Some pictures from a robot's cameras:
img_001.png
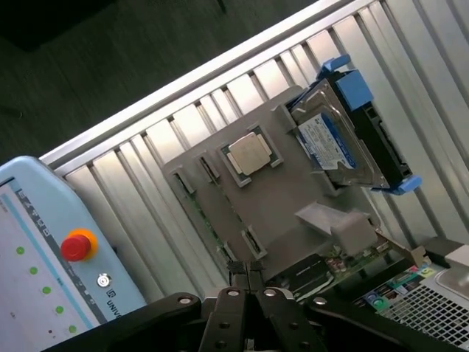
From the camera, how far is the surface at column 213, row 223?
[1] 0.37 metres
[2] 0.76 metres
1

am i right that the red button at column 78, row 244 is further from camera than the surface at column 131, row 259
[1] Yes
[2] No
2

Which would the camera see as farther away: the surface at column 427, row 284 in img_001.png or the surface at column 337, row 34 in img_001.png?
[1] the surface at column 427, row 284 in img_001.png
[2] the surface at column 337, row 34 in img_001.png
2

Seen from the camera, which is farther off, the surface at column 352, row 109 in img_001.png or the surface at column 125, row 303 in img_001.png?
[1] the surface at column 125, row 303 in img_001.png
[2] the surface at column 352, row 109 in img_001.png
1

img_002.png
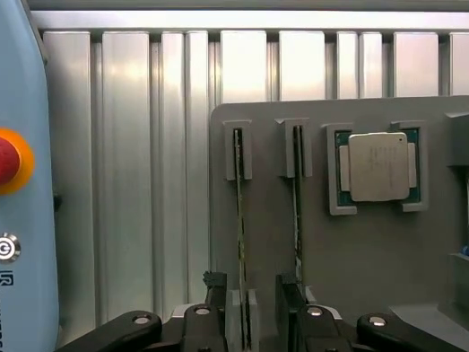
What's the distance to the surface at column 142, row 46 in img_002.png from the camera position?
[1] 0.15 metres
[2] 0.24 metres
2

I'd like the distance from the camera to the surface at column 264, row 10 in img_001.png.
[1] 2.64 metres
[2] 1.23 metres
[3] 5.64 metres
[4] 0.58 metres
2

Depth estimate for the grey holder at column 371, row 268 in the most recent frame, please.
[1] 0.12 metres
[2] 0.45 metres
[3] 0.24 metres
3

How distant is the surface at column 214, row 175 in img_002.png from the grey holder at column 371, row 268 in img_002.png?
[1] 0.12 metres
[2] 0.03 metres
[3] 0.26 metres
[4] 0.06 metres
1

